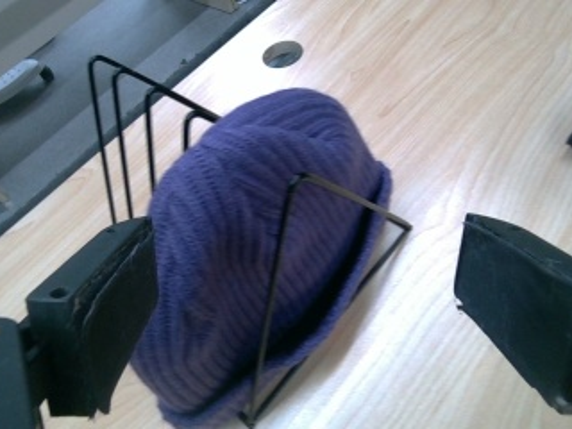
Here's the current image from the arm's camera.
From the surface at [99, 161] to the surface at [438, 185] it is 35 centimetres.
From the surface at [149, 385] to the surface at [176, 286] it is 7 centimetres.
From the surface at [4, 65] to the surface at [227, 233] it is 133 centimetres.
